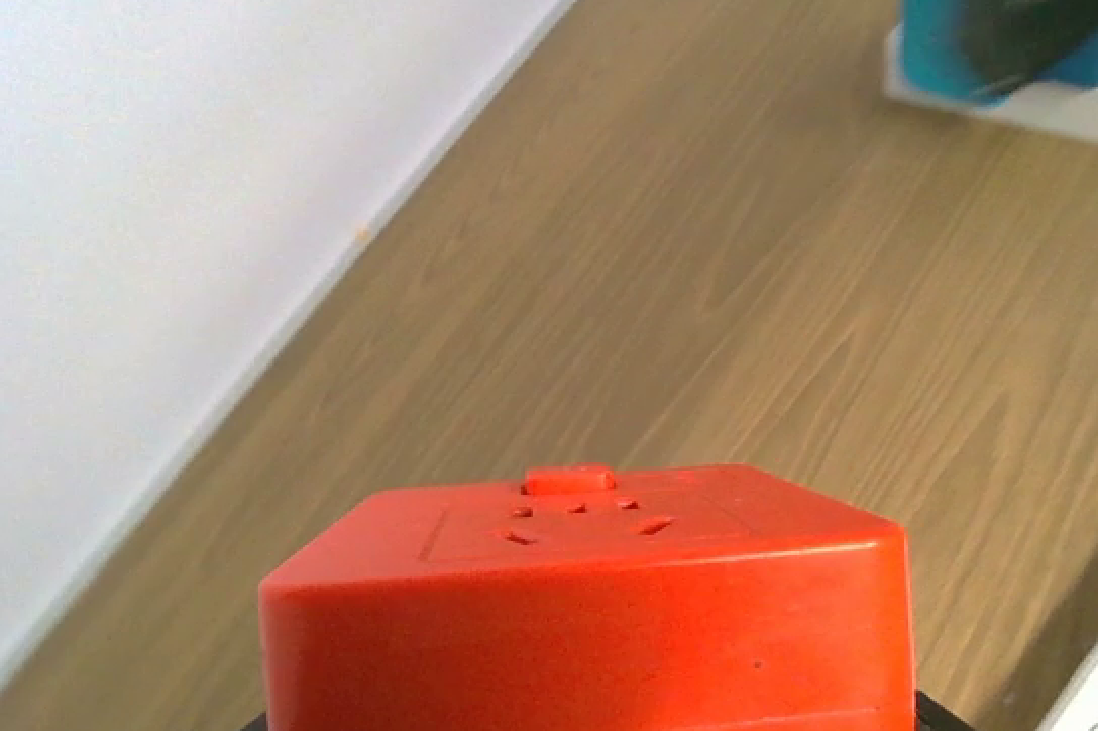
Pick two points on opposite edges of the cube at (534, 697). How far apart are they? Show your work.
True size ≈ 5.7 cm
Edges: (267, 697), (915, 697)
Size in pixels = 915 - 267 = 648 px
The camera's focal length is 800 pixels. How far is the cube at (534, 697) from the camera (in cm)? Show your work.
Depth = focal length * true size / size in pixels = 800 * 5.7 / 648 = 7.0 cm
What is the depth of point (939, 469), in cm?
32.6
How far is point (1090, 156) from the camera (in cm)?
37.1
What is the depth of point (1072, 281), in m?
0.346
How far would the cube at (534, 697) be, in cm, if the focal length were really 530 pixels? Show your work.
Depth = focal length * true size / size in pixels = 530 * 5.7 / 648 = 4.7 cm
